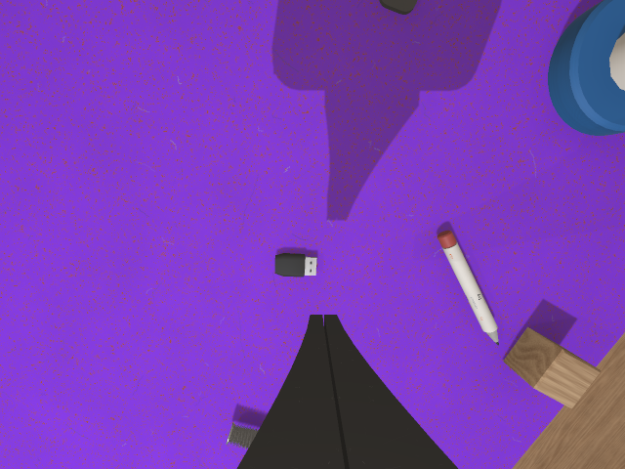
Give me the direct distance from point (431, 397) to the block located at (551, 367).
Somewhere around 9.1 cm.
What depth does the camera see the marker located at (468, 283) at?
About 21.7 cm.
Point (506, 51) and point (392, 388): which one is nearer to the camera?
Point (506, 51).
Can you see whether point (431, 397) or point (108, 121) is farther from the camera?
The farther one is point (431, 397).
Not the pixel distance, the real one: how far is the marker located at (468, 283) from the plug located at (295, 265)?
Straight line: 13.3 cm.
